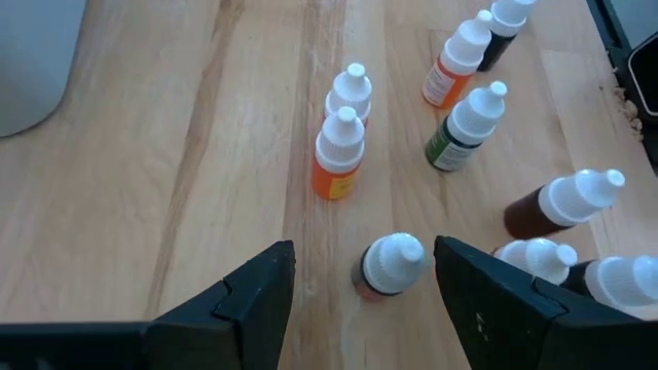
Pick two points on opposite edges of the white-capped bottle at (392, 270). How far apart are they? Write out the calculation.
Actual size ≈ 1.7 cm
Endpoints: (369, 247), (409, 287)
Size in pixels = √((409 − 369)² + (287 − 247)²) = 57 px
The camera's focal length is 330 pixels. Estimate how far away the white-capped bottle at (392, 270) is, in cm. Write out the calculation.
Distance from the camera = focal length × actual size / size in pixels = 330 × 1.7 / 57 = 9.8 cm
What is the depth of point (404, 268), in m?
0.096
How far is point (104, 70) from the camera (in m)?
0.164
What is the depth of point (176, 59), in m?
0.171
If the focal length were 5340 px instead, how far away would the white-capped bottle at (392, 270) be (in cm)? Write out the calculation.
Distance from the camera = focal length × actual size / size in pixels = 5340 × 1.7 / 57 = 159.3 cm
